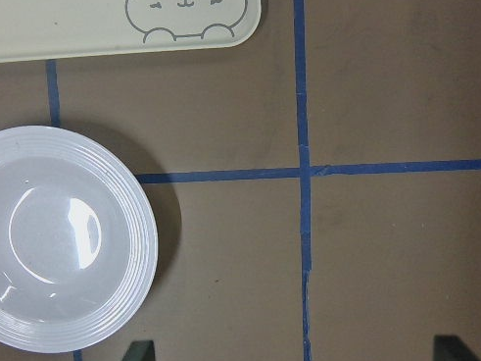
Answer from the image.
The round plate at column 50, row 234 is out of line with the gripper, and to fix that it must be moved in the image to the right.
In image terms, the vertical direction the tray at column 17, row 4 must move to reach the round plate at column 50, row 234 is down.
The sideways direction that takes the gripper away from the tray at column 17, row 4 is right.
